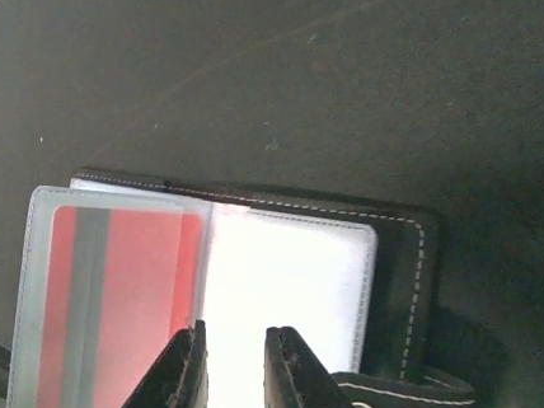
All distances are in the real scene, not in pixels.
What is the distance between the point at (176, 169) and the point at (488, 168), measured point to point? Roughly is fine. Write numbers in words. eleven centimetres
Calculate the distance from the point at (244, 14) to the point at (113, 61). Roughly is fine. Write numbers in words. seven centimetres
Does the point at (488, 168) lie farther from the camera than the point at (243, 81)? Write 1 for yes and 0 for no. 0
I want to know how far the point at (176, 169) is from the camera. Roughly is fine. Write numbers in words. nineteen centimetres
